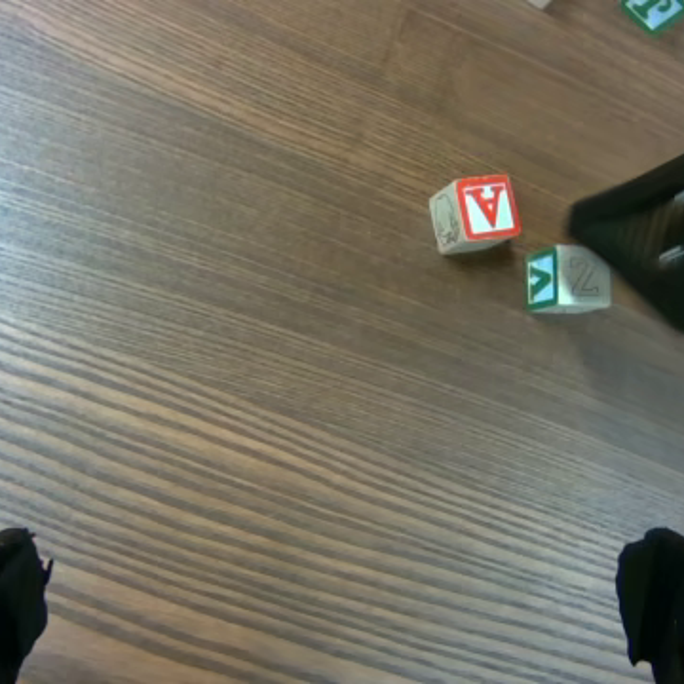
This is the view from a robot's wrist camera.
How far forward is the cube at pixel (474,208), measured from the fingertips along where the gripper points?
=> 8.4 inches
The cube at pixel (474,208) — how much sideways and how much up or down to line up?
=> right by 2.4 inches, up by 0.1 inches
